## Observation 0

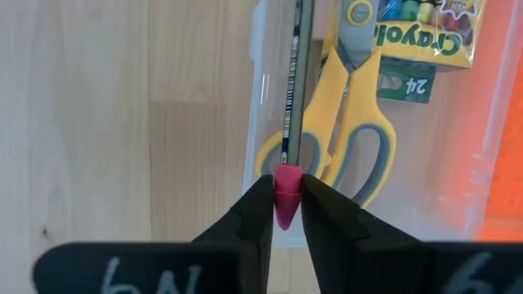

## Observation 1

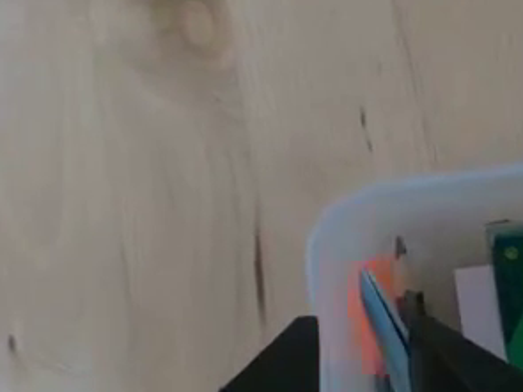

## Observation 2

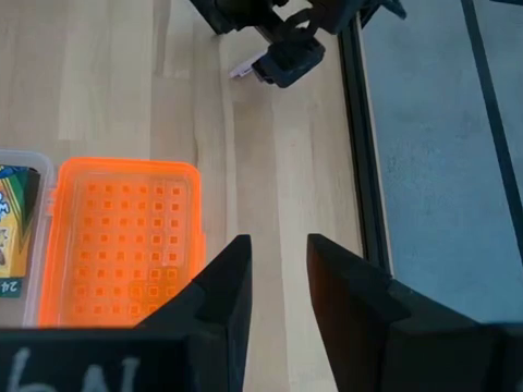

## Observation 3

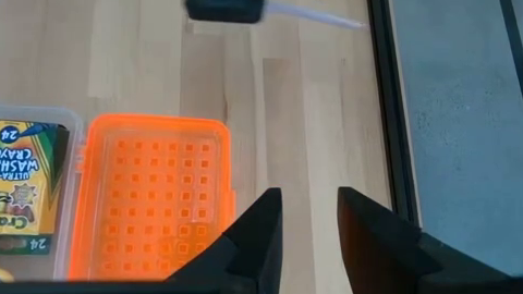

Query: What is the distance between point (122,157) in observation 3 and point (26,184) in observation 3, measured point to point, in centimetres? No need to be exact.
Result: 8 cm
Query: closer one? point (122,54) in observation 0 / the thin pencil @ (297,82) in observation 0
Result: the thin pencil @ (297,82) in observation 0
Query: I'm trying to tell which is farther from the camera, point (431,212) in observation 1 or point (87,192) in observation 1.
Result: point (87,192) in observation 1
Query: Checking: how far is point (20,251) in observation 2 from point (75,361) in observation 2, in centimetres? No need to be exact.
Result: 32 cm
